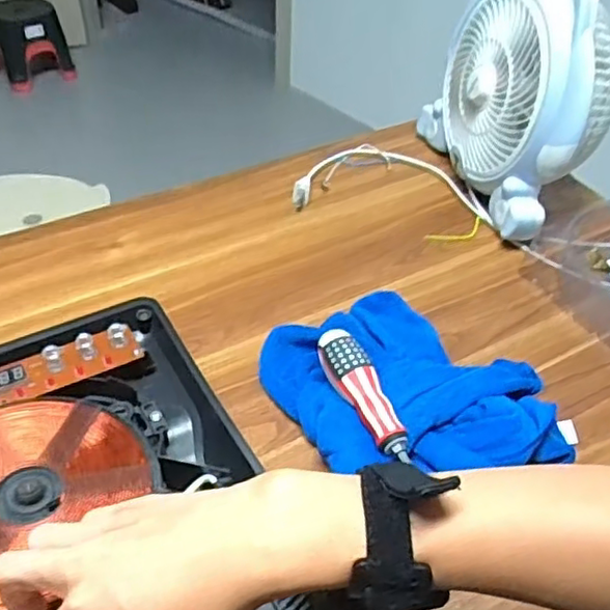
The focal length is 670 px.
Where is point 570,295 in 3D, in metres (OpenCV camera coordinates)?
(0.276, -0.010, 0.695)

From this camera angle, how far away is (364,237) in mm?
759

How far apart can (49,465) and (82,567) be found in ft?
0.456

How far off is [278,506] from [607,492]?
0.502 ft

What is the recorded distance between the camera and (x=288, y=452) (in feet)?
1.748

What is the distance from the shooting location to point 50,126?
258.3cm

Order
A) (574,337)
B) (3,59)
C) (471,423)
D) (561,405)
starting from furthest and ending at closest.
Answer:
(3,59)
(574,337)
(561,405)
(471,423)

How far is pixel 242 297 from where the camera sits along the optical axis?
675 millimetres

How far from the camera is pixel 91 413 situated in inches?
18.80

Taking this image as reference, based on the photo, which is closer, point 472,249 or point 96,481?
point 96,481

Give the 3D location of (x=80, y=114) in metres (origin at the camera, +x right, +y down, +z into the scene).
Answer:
(-0.841, -0.708, 2.642)

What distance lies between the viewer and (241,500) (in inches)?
12.33

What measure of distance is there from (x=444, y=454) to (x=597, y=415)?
16.7 centimetres

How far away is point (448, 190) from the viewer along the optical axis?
0.824m

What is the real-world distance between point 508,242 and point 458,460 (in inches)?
13.97

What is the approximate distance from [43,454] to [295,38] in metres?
2.523

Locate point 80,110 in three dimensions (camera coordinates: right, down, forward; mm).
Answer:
(-844, -727, 2655)

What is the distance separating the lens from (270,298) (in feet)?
2.216

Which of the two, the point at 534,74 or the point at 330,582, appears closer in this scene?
the point at 330,582

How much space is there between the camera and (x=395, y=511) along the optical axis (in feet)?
0.955

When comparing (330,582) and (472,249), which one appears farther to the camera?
(472,249)

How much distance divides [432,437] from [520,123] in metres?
0.390

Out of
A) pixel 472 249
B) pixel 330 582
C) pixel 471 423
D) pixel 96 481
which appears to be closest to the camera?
pixel 330 582
